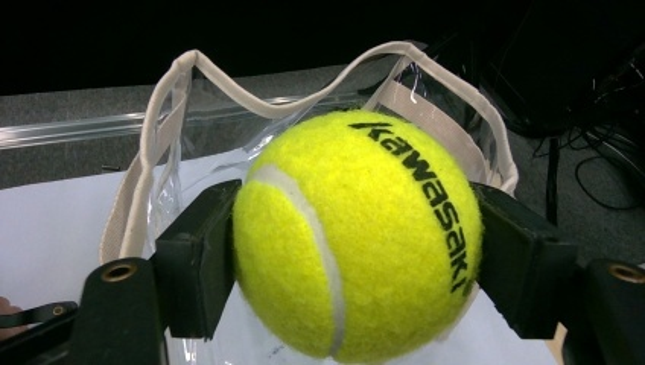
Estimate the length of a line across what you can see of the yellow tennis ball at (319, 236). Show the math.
True size ~ 5.0 cm
Edge pixels: (233, 236), (481, 236)
Size in pixels = 481 - 233 = 248 px
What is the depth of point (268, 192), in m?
0.060
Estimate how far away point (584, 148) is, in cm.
148.0
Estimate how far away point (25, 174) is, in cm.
106.9
